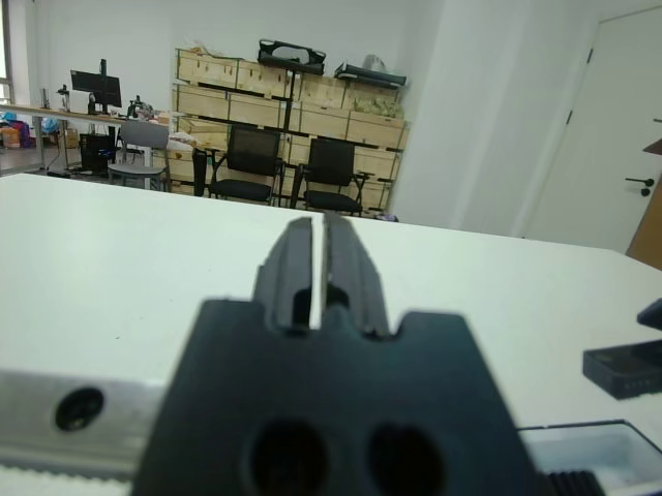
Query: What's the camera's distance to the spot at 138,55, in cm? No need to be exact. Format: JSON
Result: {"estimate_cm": 302}
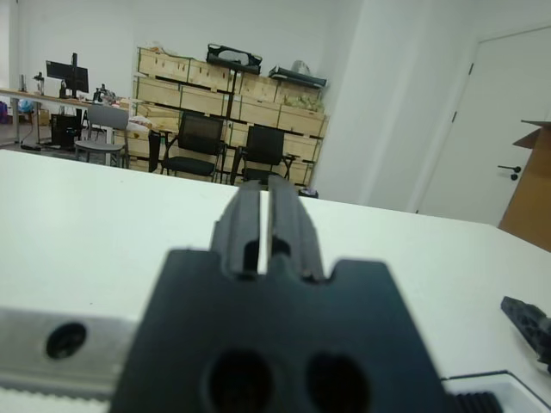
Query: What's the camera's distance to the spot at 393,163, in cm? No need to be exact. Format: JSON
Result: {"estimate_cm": 269}
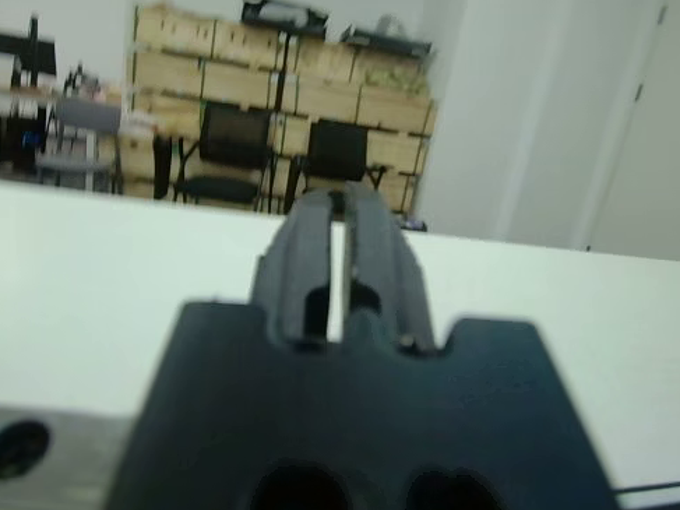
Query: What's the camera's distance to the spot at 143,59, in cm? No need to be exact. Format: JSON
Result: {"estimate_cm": 280}
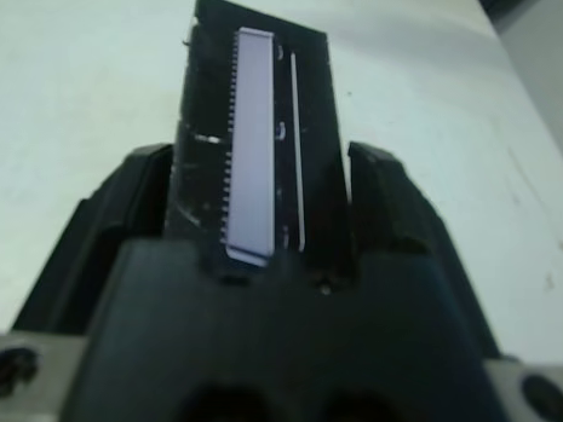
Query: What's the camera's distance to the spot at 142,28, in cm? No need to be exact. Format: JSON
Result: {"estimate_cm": 19}
